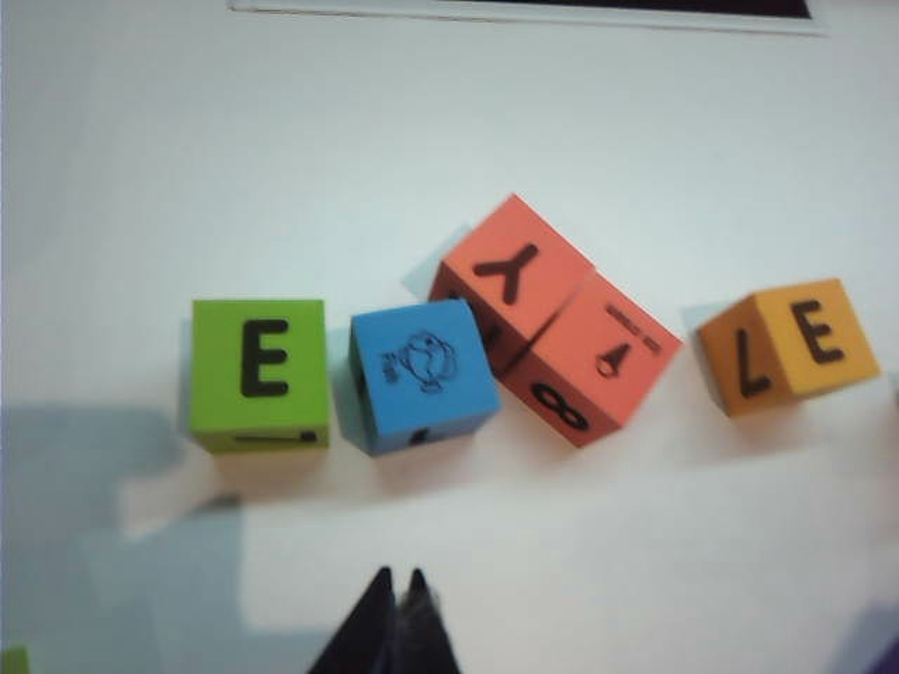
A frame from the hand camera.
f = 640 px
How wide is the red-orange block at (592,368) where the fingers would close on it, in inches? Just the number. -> 2.7
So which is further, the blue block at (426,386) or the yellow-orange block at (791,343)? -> yellow-orange block
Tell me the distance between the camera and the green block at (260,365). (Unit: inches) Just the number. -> 9.5
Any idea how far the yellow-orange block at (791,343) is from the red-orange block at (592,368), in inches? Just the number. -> 3.9
